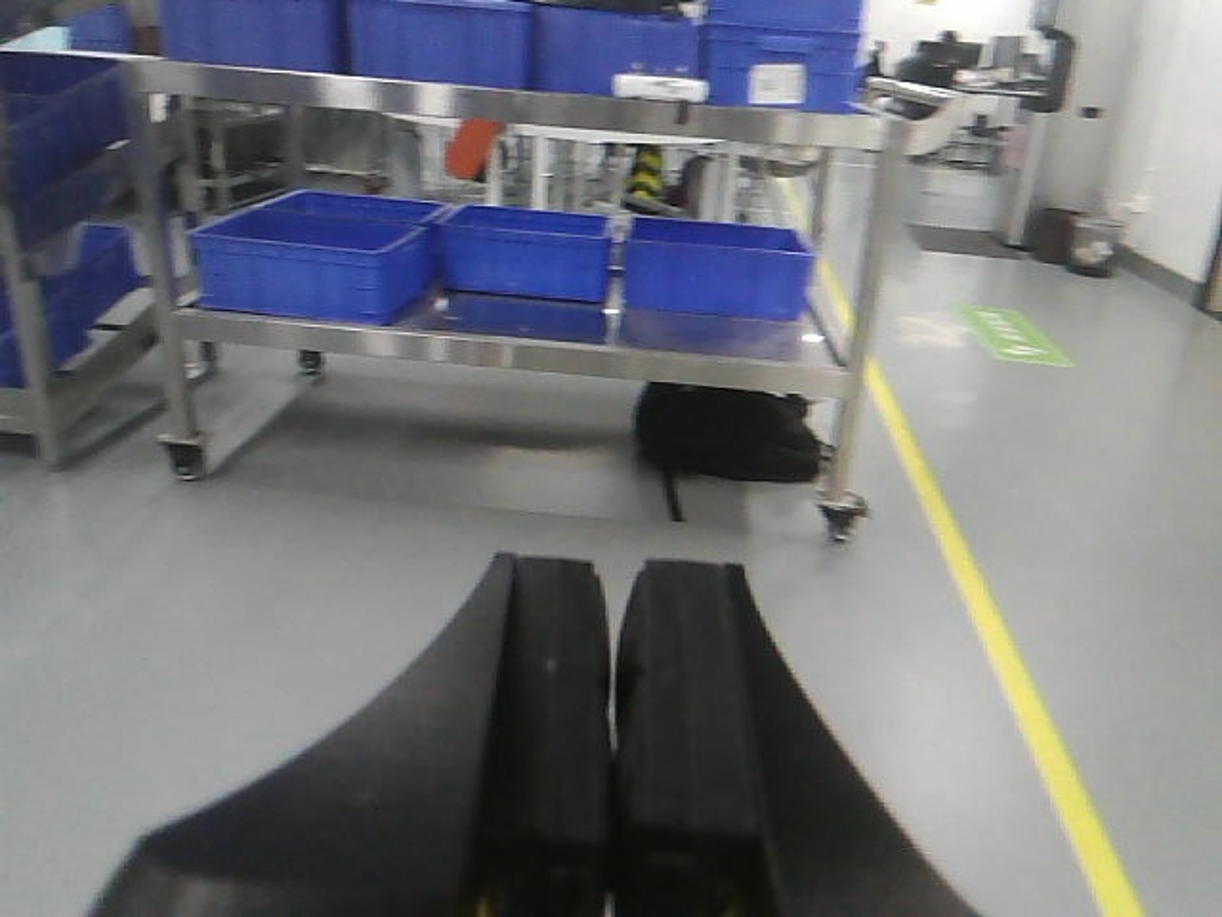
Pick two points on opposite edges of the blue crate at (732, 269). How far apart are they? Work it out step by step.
Physical size ~ 43.2 cm
Edge pixels: (626, 261), (810, 276)
Size in pixels = sqrt((810 - 626)**2 + (276 - 261)**2) = 185 px
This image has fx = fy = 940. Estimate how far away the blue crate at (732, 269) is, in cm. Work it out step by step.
Depth = focal length * physical size / size in pixels = 940 * 43.2 / 185 = 219.5 cm
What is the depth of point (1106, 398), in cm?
300.2
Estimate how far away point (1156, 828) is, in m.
1.329
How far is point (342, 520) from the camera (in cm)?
200.3
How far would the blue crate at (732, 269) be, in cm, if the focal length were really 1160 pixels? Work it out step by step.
Depth = focal length * physical size / size in pixels = 1160 * 43.2 / 185 = 270.9 cm
